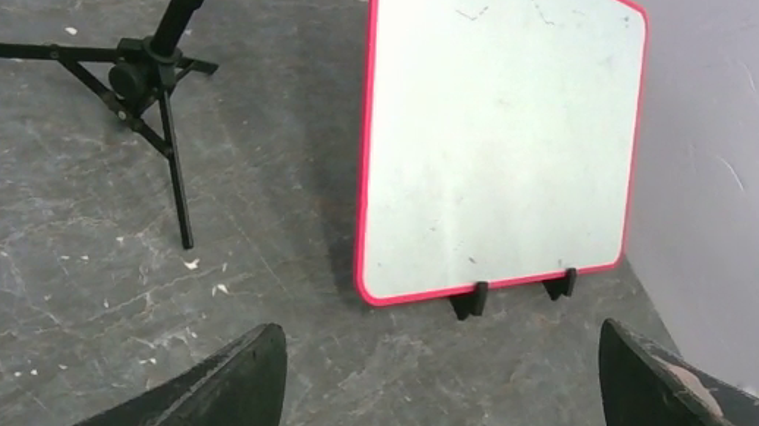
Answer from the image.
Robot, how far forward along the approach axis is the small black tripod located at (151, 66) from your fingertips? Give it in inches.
10.5 in
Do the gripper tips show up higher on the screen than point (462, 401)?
yes
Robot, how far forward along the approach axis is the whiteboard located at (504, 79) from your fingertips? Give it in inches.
15.1 in
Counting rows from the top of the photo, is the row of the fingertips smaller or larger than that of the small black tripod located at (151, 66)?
larger
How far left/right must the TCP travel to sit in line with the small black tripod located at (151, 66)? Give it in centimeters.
left by 18.3 cm
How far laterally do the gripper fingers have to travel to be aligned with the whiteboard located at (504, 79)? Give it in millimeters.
right by 53 mm
